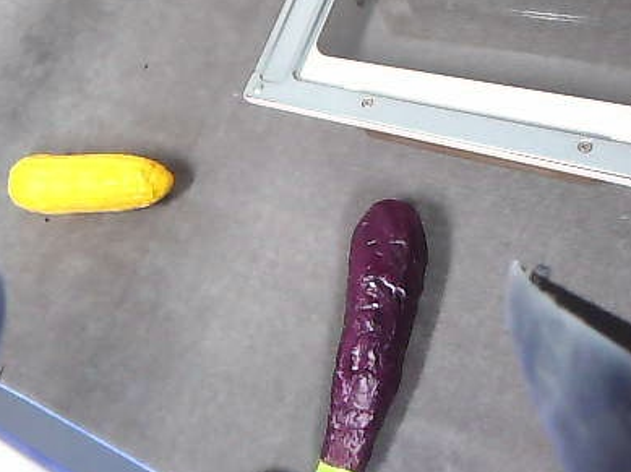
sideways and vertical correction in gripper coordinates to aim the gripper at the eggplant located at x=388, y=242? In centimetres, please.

Right by 6.6 cm; down by 11.9 cm.

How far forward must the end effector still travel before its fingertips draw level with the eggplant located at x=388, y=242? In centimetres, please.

23.1 cm.

